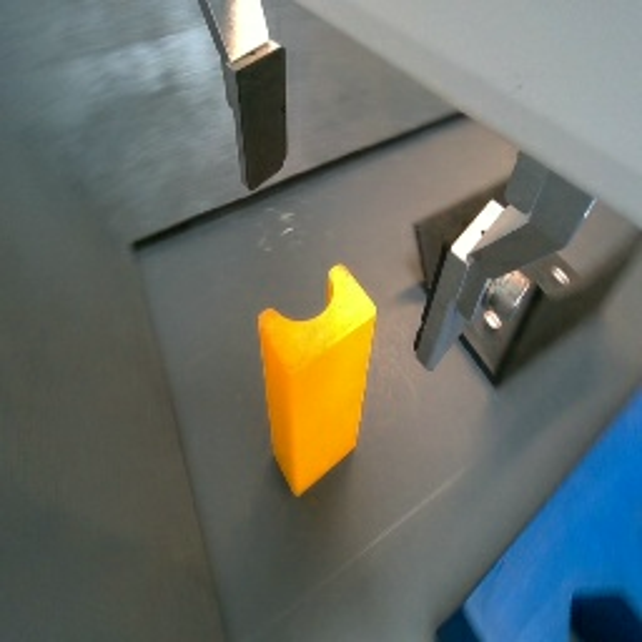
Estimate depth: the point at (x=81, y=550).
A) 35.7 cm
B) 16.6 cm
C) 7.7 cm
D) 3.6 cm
B
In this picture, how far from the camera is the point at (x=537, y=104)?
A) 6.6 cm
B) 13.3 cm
A
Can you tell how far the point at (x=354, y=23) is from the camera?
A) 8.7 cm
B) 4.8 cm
A
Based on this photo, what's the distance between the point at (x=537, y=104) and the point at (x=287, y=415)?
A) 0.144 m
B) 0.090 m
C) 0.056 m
A
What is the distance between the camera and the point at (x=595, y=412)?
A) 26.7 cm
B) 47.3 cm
A
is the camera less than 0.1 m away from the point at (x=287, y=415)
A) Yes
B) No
B
